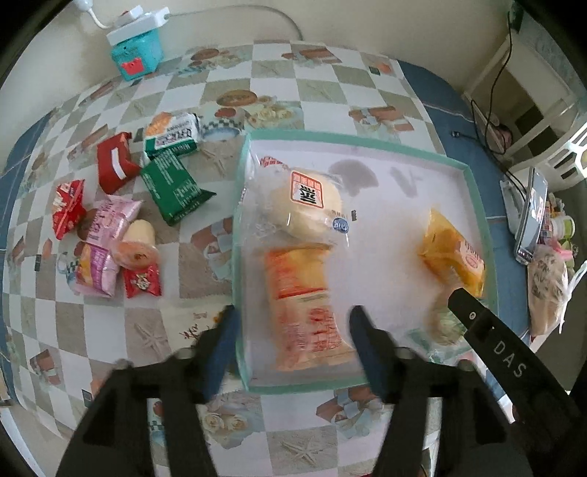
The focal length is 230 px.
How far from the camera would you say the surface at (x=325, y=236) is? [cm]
Around 18.0 centimetres.
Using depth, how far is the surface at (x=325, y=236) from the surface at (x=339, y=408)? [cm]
Around 16.1 centimetres.
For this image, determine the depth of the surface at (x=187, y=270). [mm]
Around 191 millimetres.
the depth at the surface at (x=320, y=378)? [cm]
Around 17.9 centimetres.
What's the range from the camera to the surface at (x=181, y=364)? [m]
Around 0.070 metres.
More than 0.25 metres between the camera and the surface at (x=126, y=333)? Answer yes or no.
No.
